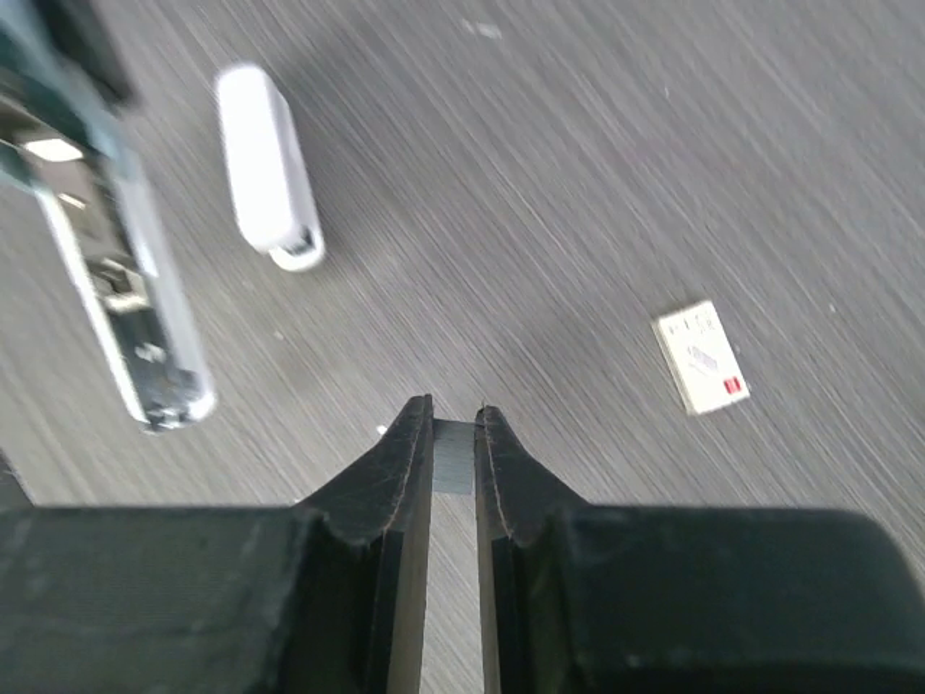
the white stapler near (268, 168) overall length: 110 mm
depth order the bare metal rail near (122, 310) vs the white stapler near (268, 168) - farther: The white stapler
